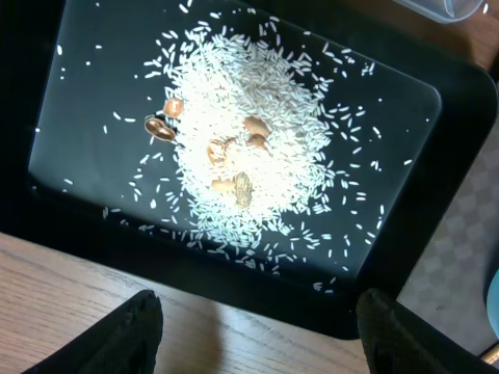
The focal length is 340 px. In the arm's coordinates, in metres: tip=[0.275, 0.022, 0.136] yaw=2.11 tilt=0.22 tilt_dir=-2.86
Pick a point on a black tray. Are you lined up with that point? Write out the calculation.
Black tray: at (426, 97)
Spot straight below the gripper: (244, 189)
Error right in the picture ≈ 0.122 m
Error up in the picture ≈ 0.062 m
Picture right, in the arm's axes = (cos(yaw), sin(yaw)) = (cos(2.11), sin(2.11)) = (-0.513, 0.858)
Picture up, in the arm's axes = (-sin(yaw), cos(yaw)) = (-0.858, -0.513)
Move = error right × picture right + error up × picture up = 0.122 × (-0.513, 0.858) + 0.062 × (-0.858, -0.513) = (-0.116, 0.073) m
New position = tip + move = (0.275, 0.022) + (-0.116, 0.073) = (0.159, 0.095) m
Length of the move = √((-0.116)² + 0.073²) = 0.137 m
Lined up (within 0.02 m)? 0.137 ≥ 0.02, so no
